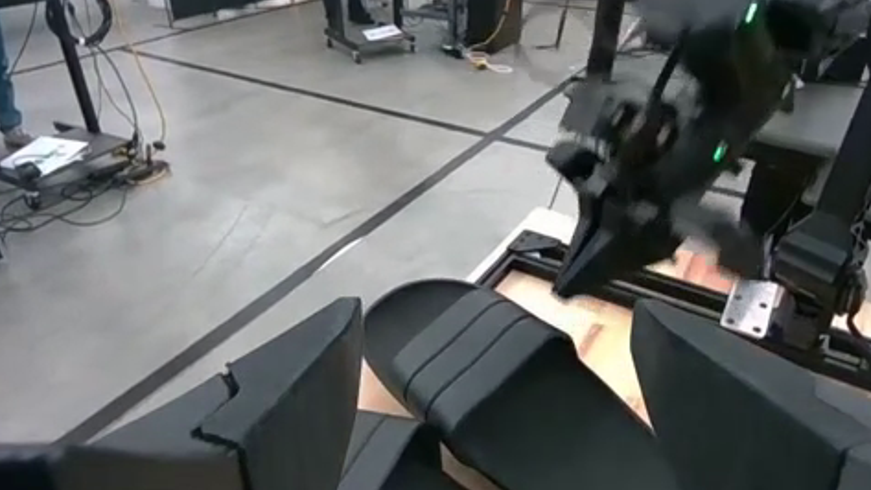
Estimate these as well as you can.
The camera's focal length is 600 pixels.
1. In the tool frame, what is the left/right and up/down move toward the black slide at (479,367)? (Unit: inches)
0.4 right, then 6.4 down
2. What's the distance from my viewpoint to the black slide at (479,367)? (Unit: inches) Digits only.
14.9
